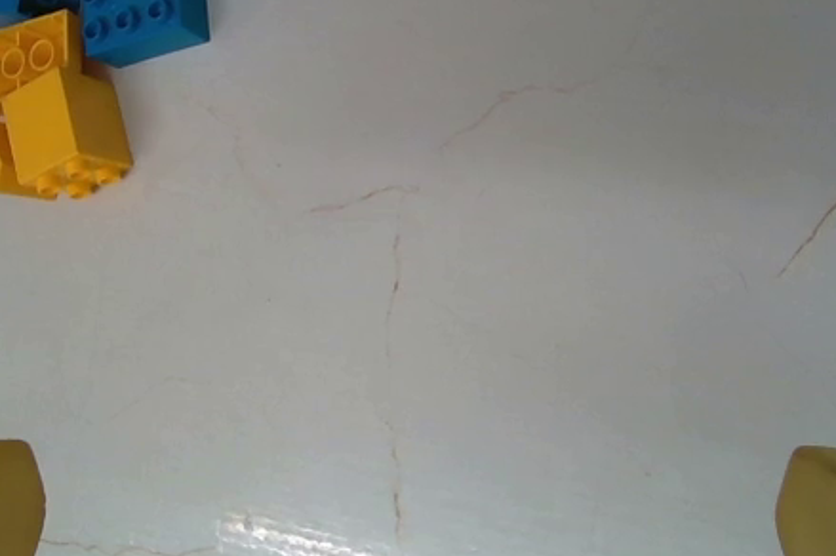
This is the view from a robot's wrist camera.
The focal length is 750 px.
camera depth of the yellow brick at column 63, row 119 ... 28.8cm
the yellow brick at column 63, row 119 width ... 4.3cm
